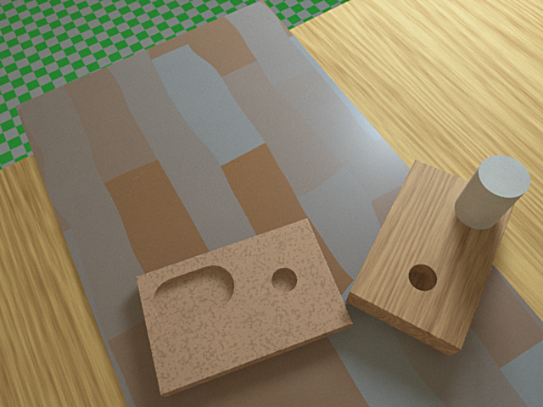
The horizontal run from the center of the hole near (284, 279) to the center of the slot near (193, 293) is 7.0 centimeters.
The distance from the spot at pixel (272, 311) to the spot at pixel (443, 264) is 13.0 centimeters.
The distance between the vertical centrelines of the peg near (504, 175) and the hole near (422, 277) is 7.3 centimeters.
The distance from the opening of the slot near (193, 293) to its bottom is 0.6 centimeters.
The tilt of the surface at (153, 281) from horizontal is 0 degrees.
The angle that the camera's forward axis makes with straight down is 28 degrees.
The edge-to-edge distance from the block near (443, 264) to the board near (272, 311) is 0.4 centimeters.
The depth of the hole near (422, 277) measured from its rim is 1.9 centimeters.
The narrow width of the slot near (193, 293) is 3.5 centimeters.
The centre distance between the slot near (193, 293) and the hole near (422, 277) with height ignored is 17.1 centimeters.
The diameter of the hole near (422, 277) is 2.0 centimeters.
